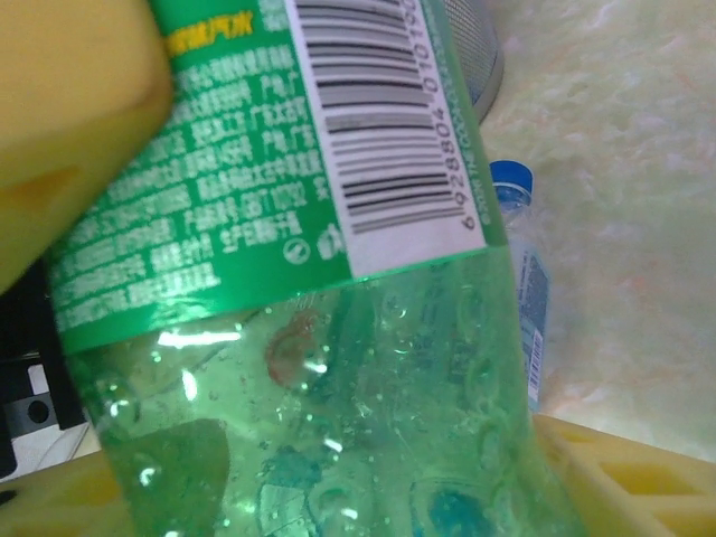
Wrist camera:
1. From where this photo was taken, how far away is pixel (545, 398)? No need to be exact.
It's about 0.22 m away.
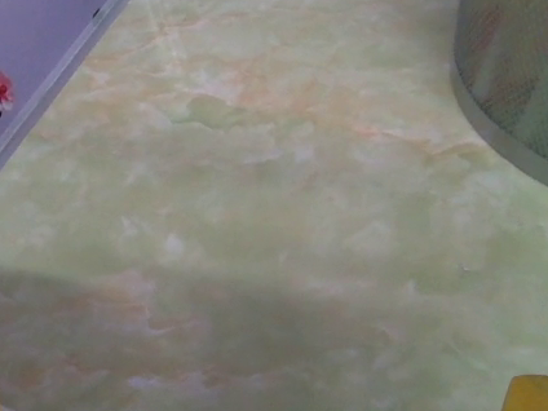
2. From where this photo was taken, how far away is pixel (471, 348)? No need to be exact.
It's about 0.21 m away.
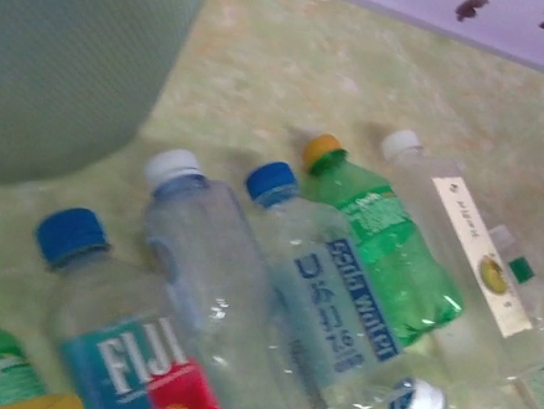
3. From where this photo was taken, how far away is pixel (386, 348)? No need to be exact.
It's about 0.27 m away.
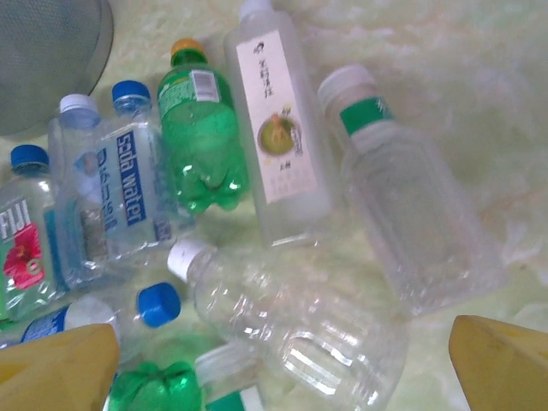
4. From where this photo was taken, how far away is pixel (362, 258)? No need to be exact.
It's about 0.24 m away.
